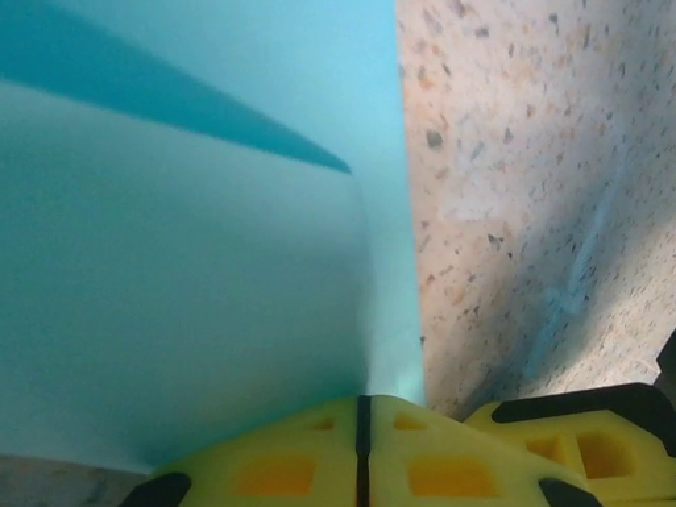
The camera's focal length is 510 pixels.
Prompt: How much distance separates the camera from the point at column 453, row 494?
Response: 2.8 in.

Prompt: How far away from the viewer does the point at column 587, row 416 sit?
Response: 4.5 in.

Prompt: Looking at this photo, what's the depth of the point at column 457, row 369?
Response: 4.6 in.

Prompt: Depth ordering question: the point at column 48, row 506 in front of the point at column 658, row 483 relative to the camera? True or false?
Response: True.

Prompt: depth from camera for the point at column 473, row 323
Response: 4.5 in.

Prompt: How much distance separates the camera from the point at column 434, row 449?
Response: 2.8 in.

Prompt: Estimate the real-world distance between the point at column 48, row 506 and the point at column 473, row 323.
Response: 3.3 in.

